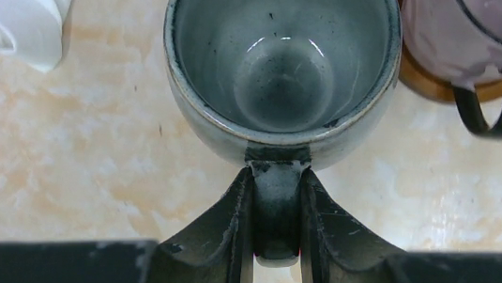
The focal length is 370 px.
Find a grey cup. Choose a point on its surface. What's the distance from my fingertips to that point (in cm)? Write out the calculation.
Where the fingertips would meet: at (279, 179), depth ≈ 14.9 cm
Grey cup: at (283, 27), depth ≈ 17.1 cm
Ahead = object depth − fingertip depth = 17.1 − 14.9 = 2.2 cm
Right of the fingertips ≈ 0.2 cm
Down from the fingertips ≈ -6.8 cm
Straight-line distance = √(ahead² + right² + down²) = √(2.2² + 0.2² + (-6.8)²) = 7.1 cm
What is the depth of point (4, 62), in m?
0.258
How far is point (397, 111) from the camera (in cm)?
24.4
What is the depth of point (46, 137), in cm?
25.4
